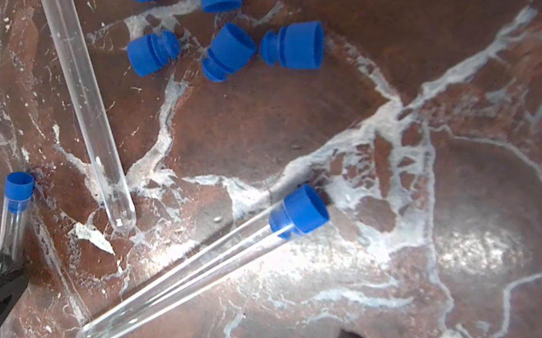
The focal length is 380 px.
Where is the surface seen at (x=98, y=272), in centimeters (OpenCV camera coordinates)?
(-9.7, 5.6, 20.5)

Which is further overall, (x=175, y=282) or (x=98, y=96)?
(x=175, y=282)

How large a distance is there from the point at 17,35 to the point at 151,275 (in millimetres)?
143

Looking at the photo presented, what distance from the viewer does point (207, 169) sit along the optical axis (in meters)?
0.18

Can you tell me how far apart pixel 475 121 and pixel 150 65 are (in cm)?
11.9

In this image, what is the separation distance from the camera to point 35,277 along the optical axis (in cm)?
21.7

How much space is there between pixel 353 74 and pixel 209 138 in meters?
0.06

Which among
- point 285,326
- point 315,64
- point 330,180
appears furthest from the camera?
point 285,326

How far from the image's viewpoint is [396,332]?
180 mm

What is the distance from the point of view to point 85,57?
0.17 meters

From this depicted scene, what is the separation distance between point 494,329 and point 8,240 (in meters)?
0.24

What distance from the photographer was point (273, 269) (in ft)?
0.60

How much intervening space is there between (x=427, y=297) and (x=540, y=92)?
0.251ft

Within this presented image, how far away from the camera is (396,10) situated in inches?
5.83

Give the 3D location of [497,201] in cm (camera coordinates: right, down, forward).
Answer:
(7.2, 0.9, 16.1)

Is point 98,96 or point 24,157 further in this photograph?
point 24,157

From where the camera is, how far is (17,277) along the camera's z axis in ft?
0.67

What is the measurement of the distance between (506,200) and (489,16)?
0.06 meters

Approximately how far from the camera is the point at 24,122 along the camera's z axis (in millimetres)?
189

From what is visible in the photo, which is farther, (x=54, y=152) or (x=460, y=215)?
(x=54, y=152)

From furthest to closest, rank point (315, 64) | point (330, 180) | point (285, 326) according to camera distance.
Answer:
1. point (285, 326)
2. point (330, 180)
3. point (315, 64)

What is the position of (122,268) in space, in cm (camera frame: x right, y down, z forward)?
(-8.1, 5.2, 20.1)

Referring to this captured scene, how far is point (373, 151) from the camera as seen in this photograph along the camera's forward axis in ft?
0.53
